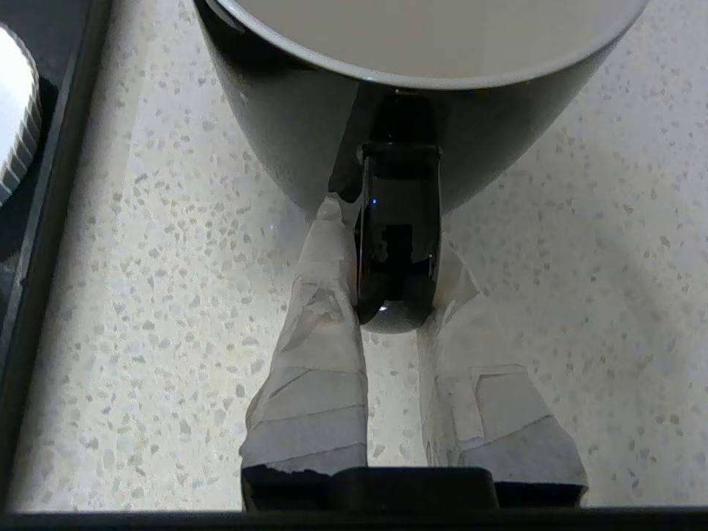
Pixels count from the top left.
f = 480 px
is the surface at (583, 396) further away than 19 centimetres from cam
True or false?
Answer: False
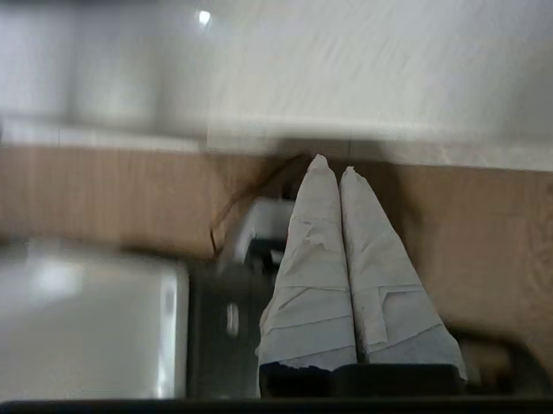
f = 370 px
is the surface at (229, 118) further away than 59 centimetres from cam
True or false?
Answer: False
